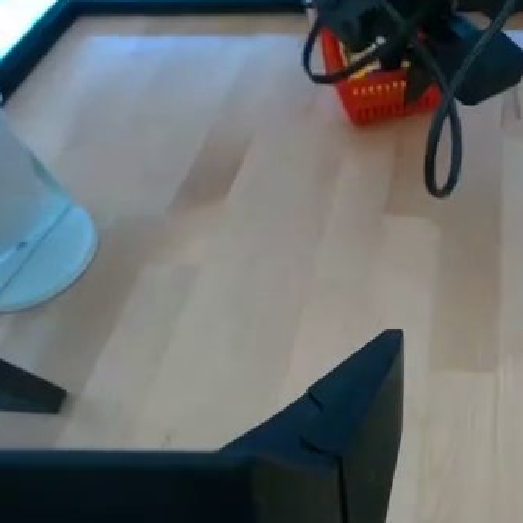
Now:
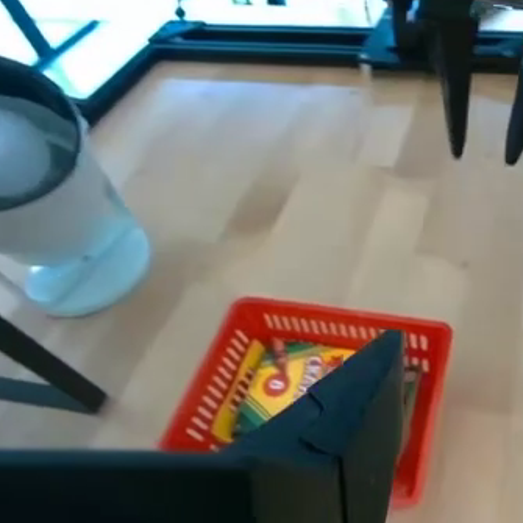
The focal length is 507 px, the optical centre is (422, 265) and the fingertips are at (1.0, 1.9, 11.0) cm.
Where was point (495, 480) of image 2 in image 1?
[484, 449]
